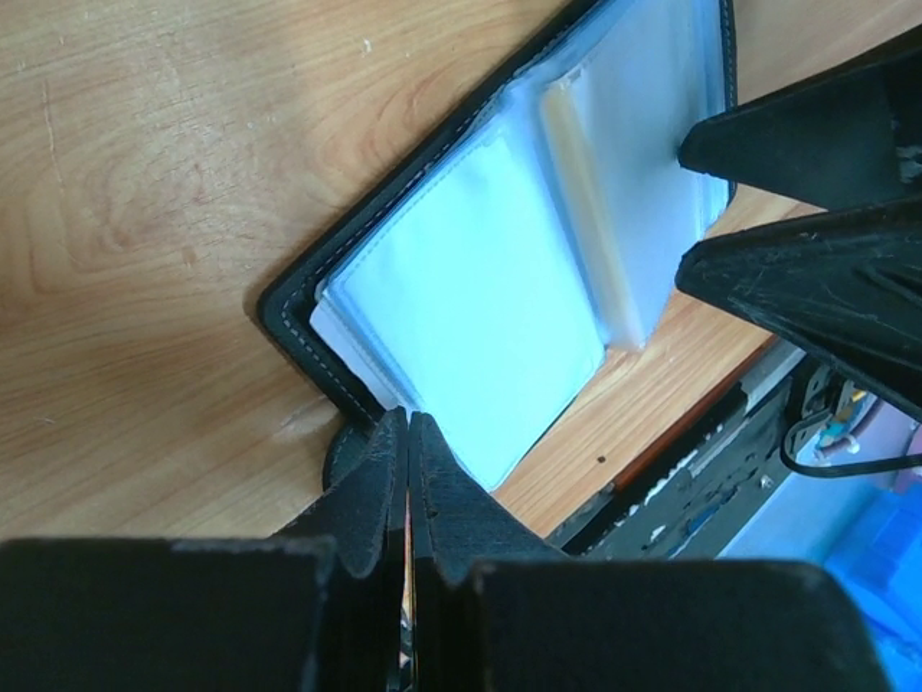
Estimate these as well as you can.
(1) Along the gripper's forward direction, how far do the fingertips have left to the card holder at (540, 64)?
Solution: 59 millimetres
(2) Looking at the gripper, is the card holder off to its left or its right?
Solution: right
